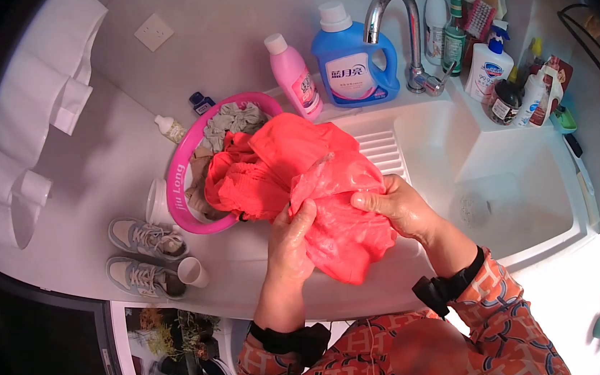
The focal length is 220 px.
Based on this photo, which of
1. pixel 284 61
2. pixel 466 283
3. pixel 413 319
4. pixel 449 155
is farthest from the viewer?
pixel 449 155

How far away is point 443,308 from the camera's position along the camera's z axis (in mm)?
233

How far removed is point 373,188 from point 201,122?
20.28 inches

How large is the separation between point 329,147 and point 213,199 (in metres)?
0.277

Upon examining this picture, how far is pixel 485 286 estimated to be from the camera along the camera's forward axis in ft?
0.606

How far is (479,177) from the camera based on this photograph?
18.28 inches

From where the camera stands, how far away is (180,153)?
1.797 feet

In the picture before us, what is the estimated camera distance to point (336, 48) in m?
0.375

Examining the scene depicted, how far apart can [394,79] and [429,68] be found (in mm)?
153

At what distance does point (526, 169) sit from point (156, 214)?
3.324 ft

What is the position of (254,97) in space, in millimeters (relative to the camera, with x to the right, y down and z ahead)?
(-113, -218, 497)

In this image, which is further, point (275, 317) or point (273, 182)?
point (273, 182)

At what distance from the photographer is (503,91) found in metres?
0.250

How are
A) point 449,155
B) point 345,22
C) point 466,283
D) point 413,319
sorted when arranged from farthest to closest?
point 449,155, point 345,22, point 413,319, point 466,283

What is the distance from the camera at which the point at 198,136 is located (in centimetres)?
57.3

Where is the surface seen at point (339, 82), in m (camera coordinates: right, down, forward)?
(0.083, -0.234, 0.447)

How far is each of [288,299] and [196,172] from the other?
0.445 metres

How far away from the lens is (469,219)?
18.61 inches

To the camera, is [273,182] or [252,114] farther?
[252,114]

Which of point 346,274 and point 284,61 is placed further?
point 284,61

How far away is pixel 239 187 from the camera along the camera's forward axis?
1.149ft

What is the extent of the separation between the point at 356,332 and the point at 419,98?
0.560 m

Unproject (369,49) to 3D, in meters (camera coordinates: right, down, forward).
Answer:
(0.128, -0.274, 0.356)
